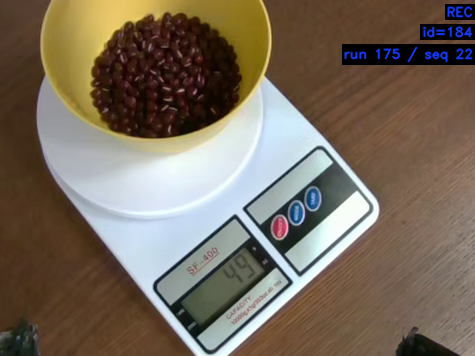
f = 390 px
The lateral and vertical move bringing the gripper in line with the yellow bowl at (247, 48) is 14 millimeters right and 61 millimeters up.
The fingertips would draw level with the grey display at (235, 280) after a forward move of 126 millimeters.
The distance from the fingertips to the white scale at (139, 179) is 157 millimeters.
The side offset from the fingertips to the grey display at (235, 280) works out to 8 millimeters right.
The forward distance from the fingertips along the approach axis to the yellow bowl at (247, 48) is 176 millimeters.
